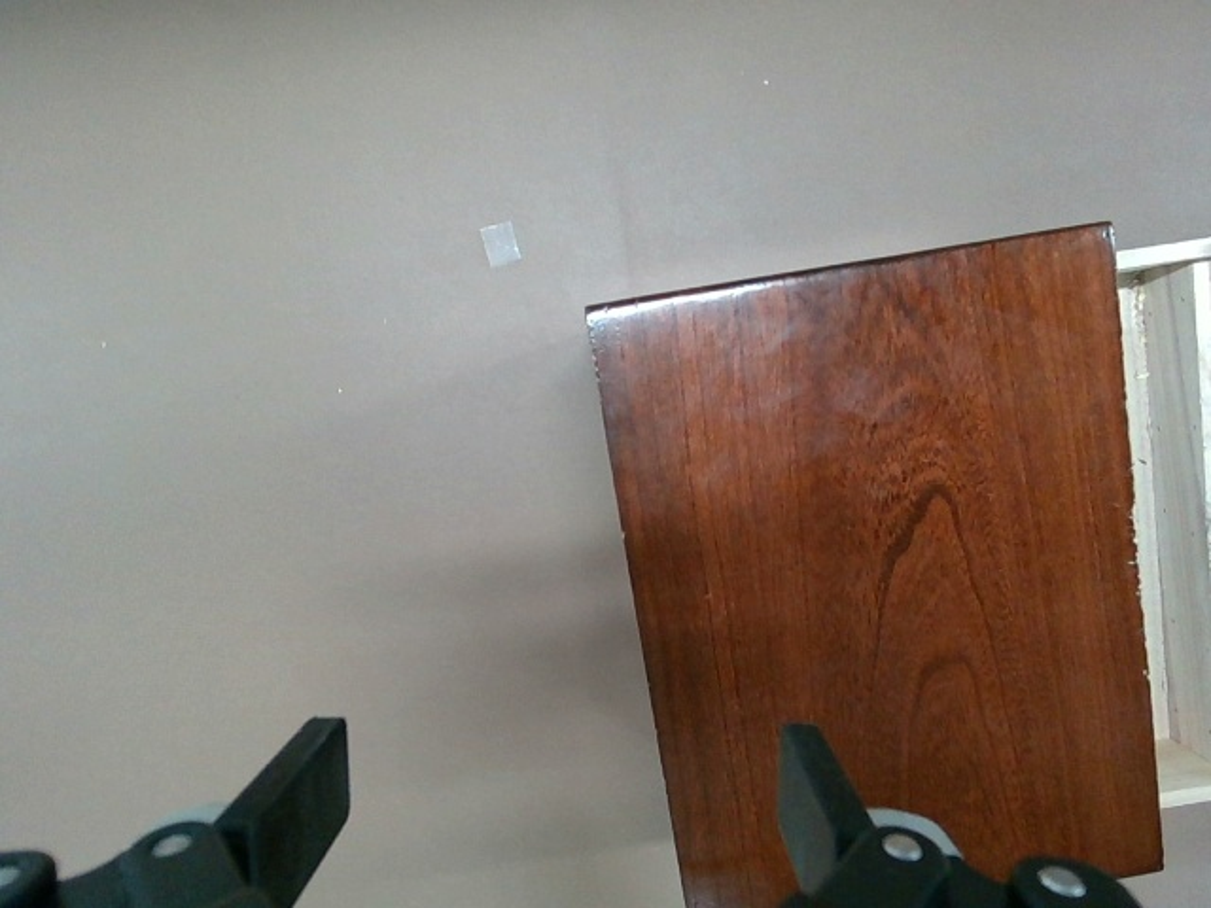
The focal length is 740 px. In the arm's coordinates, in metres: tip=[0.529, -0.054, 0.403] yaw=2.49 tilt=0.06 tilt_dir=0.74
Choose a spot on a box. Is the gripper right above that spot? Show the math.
Box: at (890, 570)
Spot straight below the gripper: (604, 466)
Error right in the picture: about 0.145 m
Error up in the picture: about -0.022 m
Picture right, in the arm's axes = (cos(yaw), sin(yaw)) = (cos(2.49), sin(2.49)) = (-0.795, 0.606)
Picture up, in the arm's axes = (-sin(yaw), cos(yaw)) = (-0.606, -0.795)
Move = error right * picture right + error up * picture up = 0.145 * (-0.795, 0.606) + (-0.022) * (-0.606, -0.795) = (-0.102, 0.105) m
Goal = tip + move = (0.529, -0.054) + (-0.102, 0.105) = (0.427, 0.051) m
Length of the move = sqrt((-0.102)^2 + 0.105^2) = 0.146 m
Lined up (within 0.02 m)? 0.146 >= 0.02, so no
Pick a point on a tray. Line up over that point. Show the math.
Tray: at (1177, 513)
Spot straight below the gripper: (604, 466)
Error right in the picture: about 0.344 m
Error up in the picture: about -0.013 m
Picture right, in the arm's axes = (cos(yaw), sin(yaw)) = (cos(2.49), sin(2.49)) = (-0.795, 0.606)
Picture up, in the arm's axes = (-sin(yaw), cos(yaw)) = (-0.606, -0.795)
Move = error right * picture right + error up * picture up = 0.344 * (-0.795, 0.606) + (-0.013) * (-0.606, -0.795) = (-0.266, 0.219) m
Goal = tip + move = (0.529, -0.054) + (-0.266, 0.219) = (0.263, 0.165) m
Length of the move = sqrt((-0.266)^2 + 0.219^2) = 0.345 m
Already lined up (within 0.02 m)? 0.345 >= 0.02, so no
